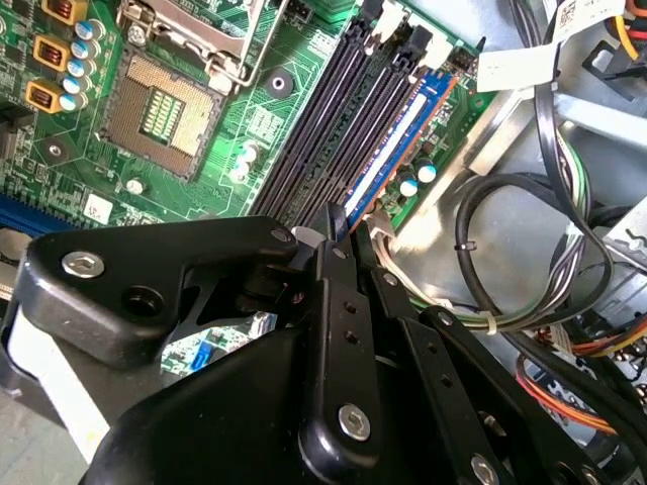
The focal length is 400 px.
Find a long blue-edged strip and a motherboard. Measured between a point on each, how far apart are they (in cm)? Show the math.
Long blue-edged strip: at (435, 86), depth ~ 14.1 cm
Motherboard: at (149, 111), depth ~ 16.9 cm
Offset across the image ~ 11.4 cm
Depth offset = 16.9 - 14.1 = 2.8 cm
Straight-line distance = sqrt(offset across the image**2 + depth offset**2) = sqrt(11.4**2 + 2.8**2) = 11.7 cm
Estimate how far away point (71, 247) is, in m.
0.070
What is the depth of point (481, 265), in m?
0.221
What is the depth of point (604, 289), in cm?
15.4
